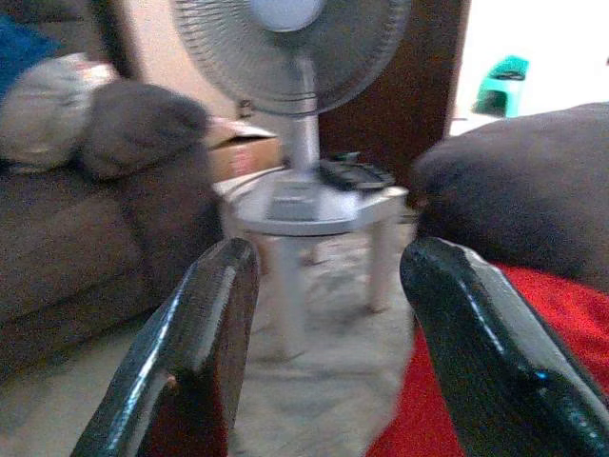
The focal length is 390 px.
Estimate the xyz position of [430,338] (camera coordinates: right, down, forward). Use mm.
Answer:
(28, 26, 88)

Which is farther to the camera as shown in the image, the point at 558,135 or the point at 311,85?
the point at 311,85

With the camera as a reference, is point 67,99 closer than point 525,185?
No

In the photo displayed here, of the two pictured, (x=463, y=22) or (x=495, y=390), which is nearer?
(x=495, y=390)

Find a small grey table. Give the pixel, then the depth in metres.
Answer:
(314, 204), 0.750 metres

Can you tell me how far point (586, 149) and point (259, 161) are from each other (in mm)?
759

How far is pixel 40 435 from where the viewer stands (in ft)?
2.513

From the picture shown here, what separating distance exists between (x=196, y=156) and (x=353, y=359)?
592 millimetres

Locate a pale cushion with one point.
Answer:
(43,114)

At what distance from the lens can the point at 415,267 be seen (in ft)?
0.317

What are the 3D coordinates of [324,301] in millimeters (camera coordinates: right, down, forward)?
(45, 209, 1063)

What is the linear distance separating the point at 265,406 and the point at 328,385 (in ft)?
0.467

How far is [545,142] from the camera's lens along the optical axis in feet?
1.522

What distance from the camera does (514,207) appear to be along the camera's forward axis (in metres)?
0.415

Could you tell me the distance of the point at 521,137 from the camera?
47.5cm

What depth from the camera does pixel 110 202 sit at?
0.811 m

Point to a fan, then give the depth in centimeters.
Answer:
(290, 52), 59.1 centimeters

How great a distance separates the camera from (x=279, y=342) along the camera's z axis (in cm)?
93.6

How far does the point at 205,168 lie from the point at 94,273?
33.1 cm

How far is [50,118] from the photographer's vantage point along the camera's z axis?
0.799m
